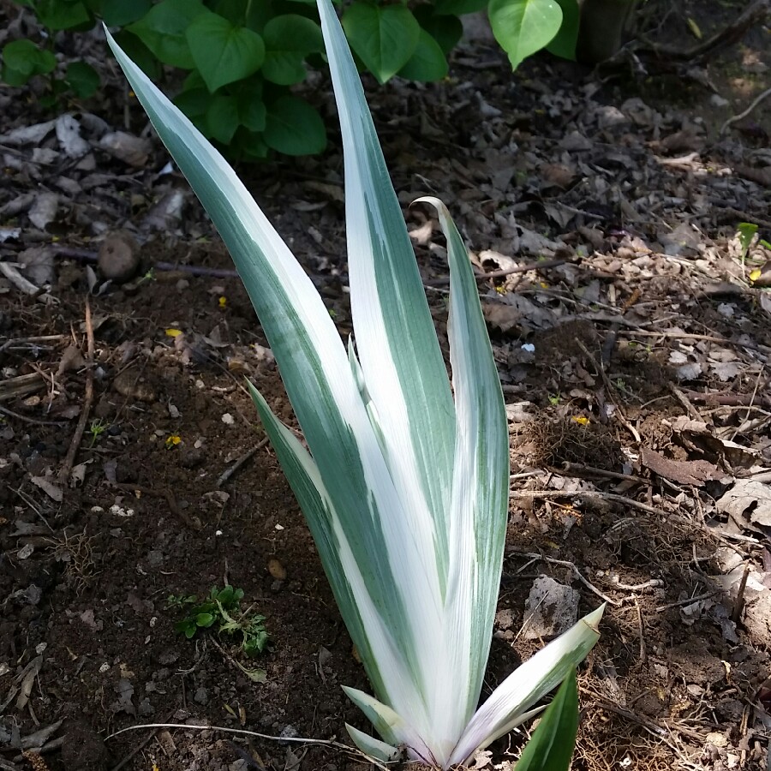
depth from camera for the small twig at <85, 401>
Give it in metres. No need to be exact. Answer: about 0.80 m
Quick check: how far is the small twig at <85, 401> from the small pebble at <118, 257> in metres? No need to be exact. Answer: about 0.15 m
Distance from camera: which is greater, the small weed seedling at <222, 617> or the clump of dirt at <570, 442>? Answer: the clump of dirt
